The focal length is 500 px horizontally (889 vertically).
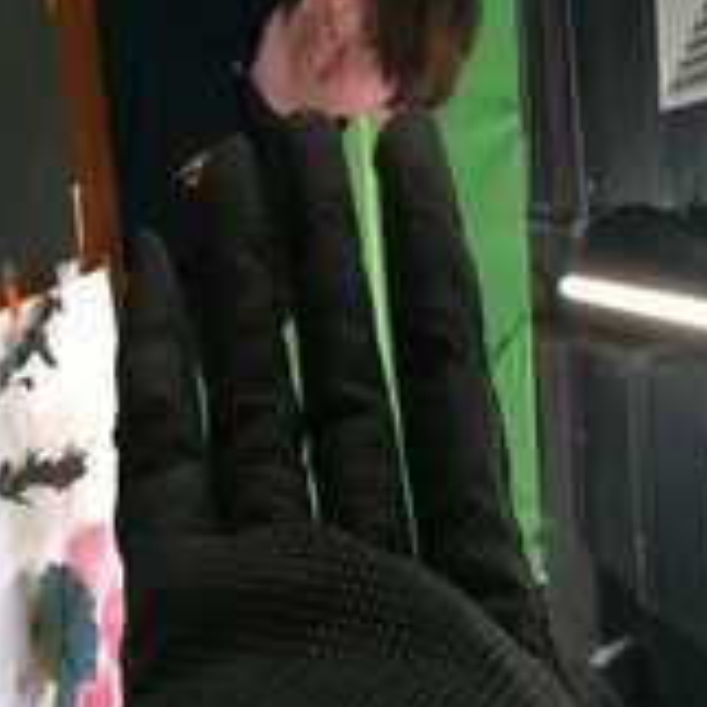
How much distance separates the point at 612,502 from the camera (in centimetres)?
222.3

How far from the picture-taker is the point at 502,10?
138.7 cm

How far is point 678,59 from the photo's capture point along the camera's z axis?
5.844 feet

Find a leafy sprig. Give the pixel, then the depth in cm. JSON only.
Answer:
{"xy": [41, 472], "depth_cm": 26.6}

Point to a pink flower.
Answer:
[94,573]

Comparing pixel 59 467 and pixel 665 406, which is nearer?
pixel 59 467

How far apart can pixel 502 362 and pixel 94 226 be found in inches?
50.63

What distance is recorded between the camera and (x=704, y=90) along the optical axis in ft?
5.605

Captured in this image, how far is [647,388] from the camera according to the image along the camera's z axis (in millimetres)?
2011

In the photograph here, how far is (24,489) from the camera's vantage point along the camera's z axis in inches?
9.88

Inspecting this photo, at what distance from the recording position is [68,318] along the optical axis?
334 millimetres

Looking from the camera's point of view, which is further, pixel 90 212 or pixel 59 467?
pixel 90 212

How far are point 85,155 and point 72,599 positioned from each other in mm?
260

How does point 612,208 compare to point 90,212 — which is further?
point 612,208

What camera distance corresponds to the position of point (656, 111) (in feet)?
6.210

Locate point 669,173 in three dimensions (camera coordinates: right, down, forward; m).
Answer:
(1.139, -0.369, 1.867)

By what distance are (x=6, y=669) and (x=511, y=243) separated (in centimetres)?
142.2

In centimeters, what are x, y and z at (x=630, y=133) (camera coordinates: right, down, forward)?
(107.8, -48.7, 200.4)

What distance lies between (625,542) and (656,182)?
839 millimetres
